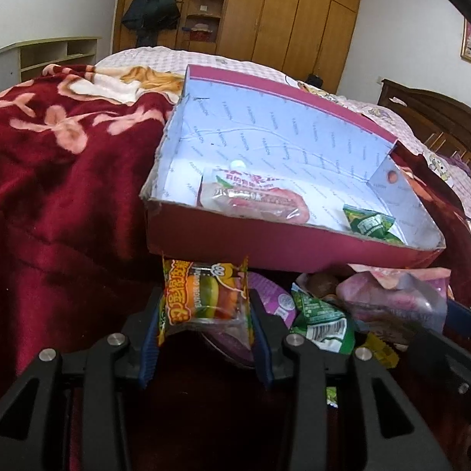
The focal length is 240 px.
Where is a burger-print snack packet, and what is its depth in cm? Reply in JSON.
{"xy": [204, 296], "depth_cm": 10.4}
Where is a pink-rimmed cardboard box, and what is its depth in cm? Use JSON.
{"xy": [288, 134], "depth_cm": 24.0}
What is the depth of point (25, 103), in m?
0.24
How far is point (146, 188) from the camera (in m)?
0.12
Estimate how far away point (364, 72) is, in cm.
167.1
